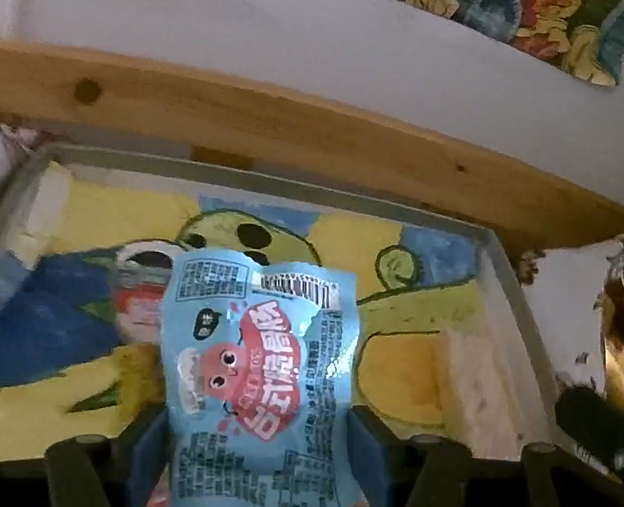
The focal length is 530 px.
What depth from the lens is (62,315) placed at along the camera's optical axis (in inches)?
11.00

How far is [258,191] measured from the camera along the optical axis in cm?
38.3

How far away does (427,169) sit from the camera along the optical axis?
397mm

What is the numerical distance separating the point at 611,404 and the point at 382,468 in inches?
4.25

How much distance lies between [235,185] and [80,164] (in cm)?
11.4

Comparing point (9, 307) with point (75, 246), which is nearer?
point (9, 307)

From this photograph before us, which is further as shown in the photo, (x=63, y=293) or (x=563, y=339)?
(x=563, y=339)

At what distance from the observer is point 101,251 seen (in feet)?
1.058

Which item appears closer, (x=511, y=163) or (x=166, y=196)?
(x=166, y=196)

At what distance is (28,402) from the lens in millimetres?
236

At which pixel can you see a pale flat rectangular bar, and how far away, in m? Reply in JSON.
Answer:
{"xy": [472, 387], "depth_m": 0.295}

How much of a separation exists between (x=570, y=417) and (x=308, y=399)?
0.100 meters

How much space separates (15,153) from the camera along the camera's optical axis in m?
0.318

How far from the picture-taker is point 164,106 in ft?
1.165

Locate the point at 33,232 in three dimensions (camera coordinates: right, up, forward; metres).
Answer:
(-0.176, 0.016, 0.302)

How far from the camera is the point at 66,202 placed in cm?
33.4

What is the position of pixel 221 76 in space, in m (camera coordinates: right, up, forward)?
(-0.062, 0.127, 0.358)

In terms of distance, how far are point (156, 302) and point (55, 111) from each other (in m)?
0.182
